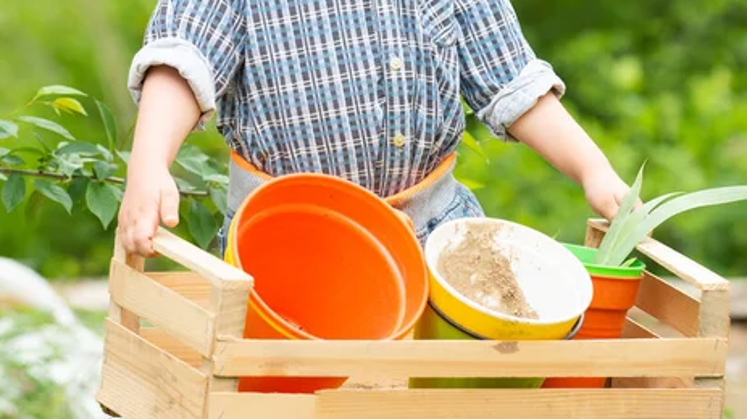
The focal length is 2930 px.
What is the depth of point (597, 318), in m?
3.95
